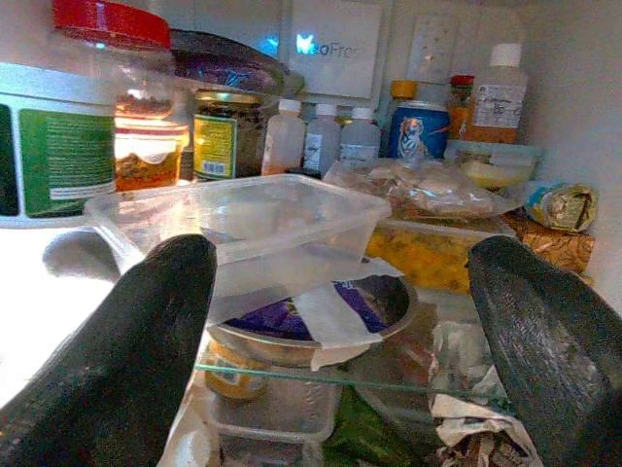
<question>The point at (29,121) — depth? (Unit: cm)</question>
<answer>about 20.3 centimeters</answer>
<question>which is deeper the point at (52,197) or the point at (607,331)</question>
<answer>the point at (52,197)</answer>
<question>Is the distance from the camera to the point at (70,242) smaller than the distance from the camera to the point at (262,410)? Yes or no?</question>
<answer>yes</answer>
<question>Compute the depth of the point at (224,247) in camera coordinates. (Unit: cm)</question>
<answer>about 18.8 centimeters</answer>
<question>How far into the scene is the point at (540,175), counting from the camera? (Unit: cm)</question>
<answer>about 40.4 centimeters</answer>
